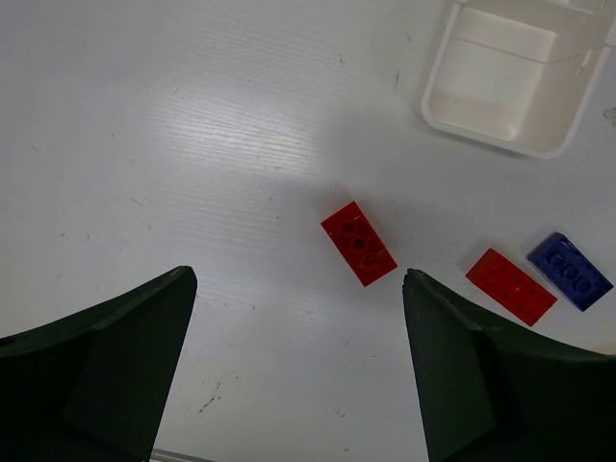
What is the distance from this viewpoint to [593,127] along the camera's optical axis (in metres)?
0.289

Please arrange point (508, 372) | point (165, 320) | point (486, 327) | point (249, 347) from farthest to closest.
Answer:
point (249, 347) > point (165, 320) > point (486, 327) > point (508, 372)

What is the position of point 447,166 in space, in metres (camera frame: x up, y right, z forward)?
(0.055, 0.111, 0.301)

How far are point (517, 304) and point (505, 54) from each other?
7.61 inches

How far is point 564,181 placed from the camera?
298 millimetres

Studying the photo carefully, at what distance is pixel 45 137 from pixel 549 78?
1.304 ft

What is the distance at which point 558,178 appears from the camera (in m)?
0.298

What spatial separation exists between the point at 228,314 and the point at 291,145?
0.157m

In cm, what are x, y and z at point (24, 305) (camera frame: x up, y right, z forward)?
(-6.6, -26.3, 34.7)

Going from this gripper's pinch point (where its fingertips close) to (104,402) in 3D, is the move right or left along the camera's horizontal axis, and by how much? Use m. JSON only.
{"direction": "left", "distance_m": 0.043}

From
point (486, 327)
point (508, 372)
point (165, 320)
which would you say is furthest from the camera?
point (165, 320)

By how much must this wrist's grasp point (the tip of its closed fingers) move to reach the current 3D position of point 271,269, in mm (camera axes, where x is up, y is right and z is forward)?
(-14, -25, 177)

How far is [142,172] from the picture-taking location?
31.4 cm

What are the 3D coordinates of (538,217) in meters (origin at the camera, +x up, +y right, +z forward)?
(0.014, 0.188, 0.305)

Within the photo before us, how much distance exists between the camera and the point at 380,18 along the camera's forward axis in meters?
0.280

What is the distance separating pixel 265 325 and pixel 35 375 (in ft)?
0.906

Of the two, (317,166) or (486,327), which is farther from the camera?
(317,166)

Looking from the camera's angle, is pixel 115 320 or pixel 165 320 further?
pixel 165 320

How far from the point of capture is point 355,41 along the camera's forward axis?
284 mm

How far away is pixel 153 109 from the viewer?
0.993ft

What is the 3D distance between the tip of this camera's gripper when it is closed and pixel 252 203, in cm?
17.6

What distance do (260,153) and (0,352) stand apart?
25.2 centimetres

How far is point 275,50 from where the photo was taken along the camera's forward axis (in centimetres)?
28.9

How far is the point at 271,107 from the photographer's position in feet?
0.977

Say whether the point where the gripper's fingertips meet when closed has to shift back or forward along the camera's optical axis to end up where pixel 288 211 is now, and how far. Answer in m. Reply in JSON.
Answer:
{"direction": "forward", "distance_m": 0.166}

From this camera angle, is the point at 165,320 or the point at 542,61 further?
the point at 542,61

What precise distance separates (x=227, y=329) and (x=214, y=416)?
0.094m
